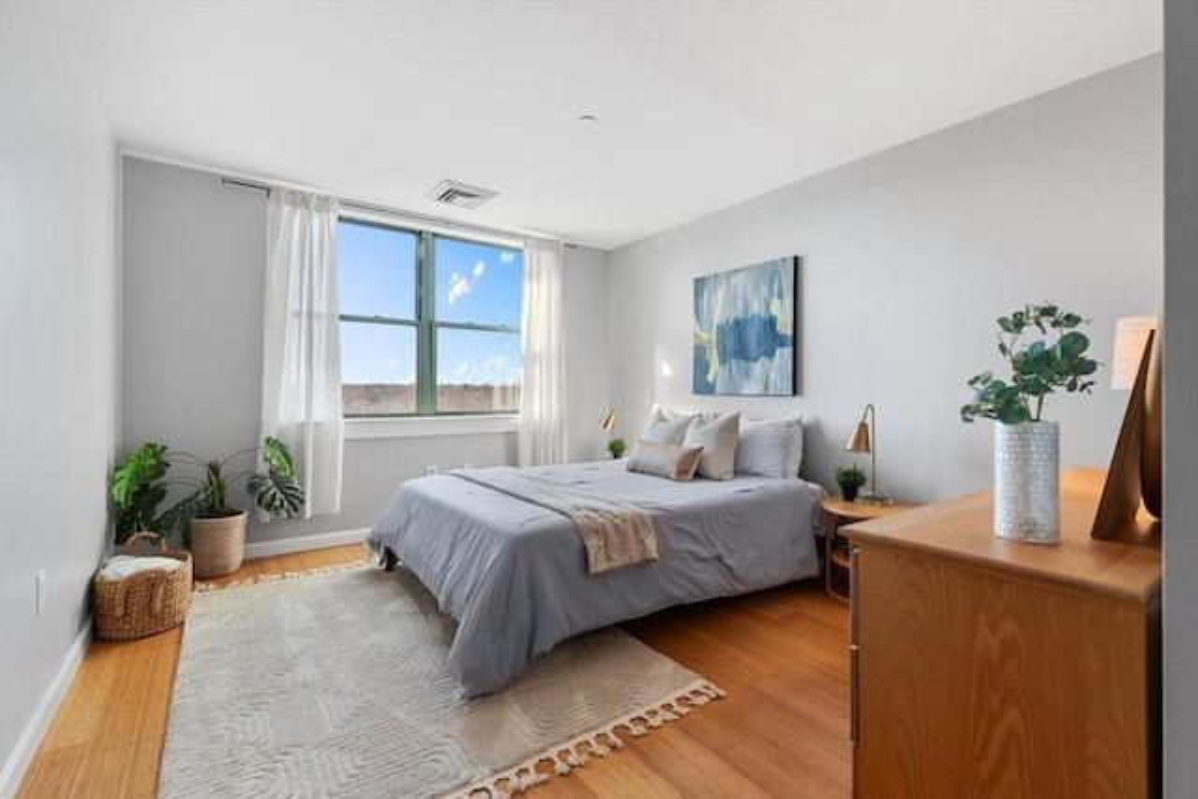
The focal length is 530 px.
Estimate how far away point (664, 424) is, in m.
3.713
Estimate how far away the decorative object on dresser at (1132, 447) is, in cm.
91.5
